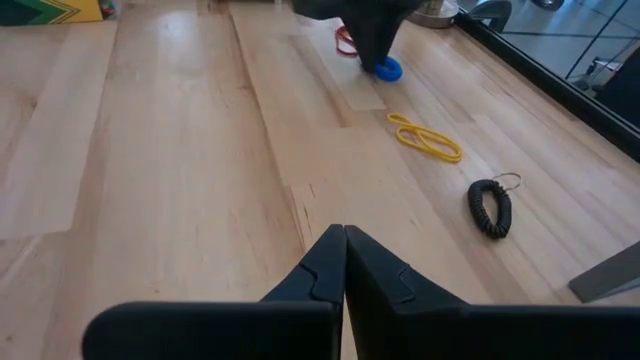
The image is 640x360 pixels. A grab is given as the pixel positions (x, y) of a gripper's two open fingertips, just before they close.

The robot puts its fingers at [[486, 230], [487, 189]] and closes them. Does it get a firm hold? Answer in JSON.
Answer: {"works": false, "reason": "too_narrow"}

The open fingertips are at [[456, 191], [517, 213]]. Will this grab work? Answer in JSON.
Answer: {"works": true}

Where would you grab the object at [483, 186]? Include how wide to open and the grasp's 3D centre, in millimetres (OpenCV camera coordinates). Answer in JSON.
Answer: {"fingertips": [[485, 248], [488, 176]], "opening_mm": 84, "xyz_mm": [138, 22, 262]}

